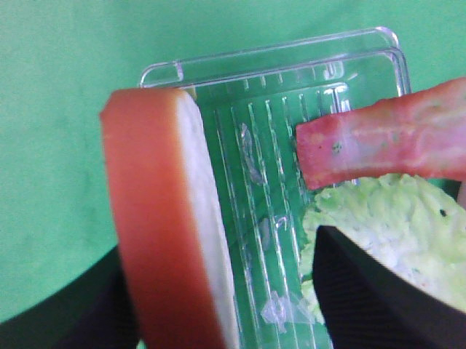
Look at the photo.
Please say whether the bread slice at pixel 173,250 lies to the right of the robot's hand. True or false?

False

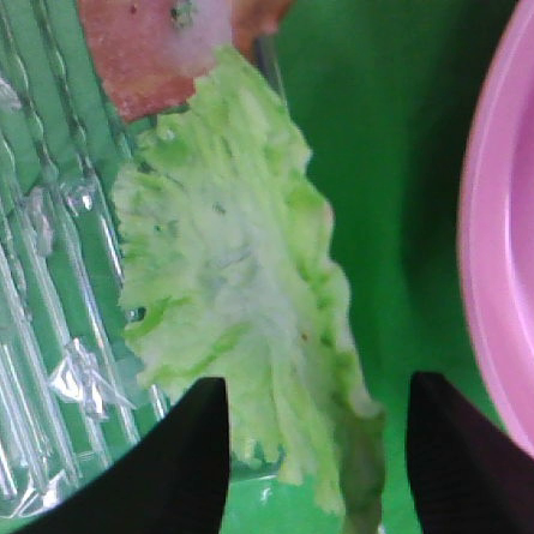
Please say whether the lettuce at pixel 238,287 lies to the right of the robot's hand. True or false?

False

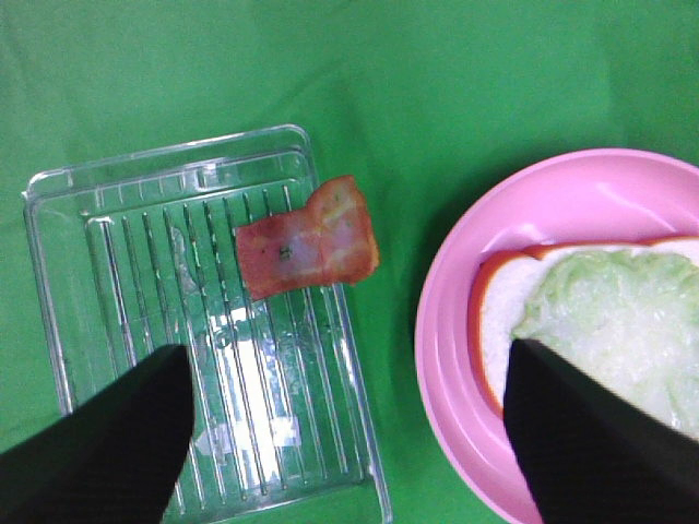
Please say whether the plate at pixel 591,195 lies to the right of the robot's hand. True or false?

True

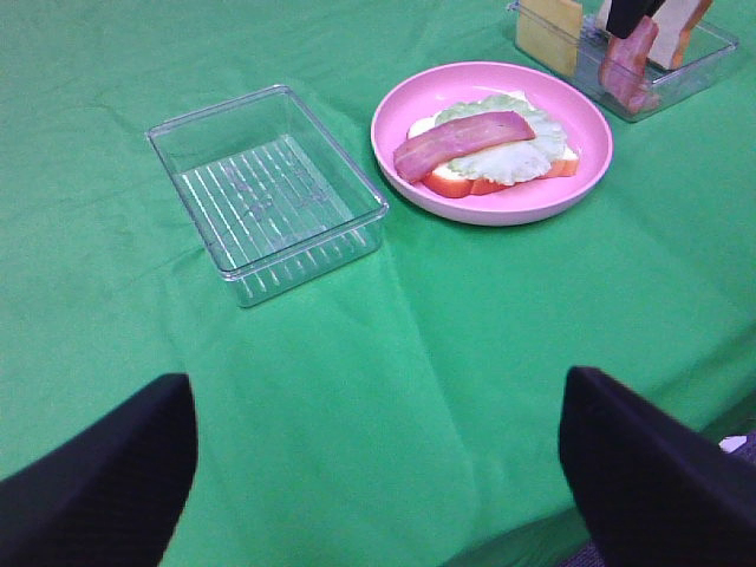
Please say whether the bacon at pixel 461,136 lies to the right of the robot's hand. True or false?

True

